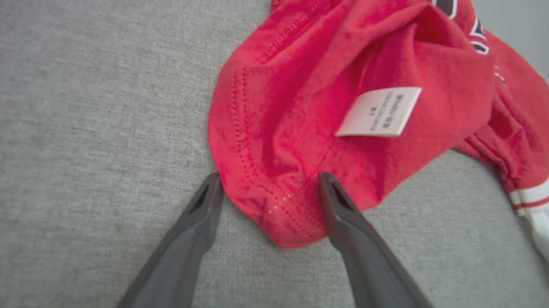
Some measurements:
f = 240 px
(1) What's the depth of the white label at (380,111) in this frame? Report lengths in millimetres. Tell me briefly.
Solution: Roughly 104 mm.
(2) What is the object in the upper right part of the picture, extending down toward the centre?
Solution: It is a crumpled red garment.
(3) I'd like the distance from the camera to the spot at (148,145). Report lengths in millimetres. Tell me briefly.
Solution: 94 mm, roughly.
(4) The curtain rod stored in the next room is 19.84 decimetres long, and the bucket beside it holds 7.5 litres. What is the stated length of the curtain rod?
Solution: 19.84 decimetres.
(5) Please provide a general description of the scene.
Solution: A crumpled red piece of clothing with a white tag lies on a grey, fabric-like surface. Two dark gripper fingers reach in from the bottom of the picture, on either side of the lower end of the cloth.
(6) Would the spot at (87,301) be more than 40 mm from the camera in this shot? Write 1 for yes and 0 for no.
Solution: 1
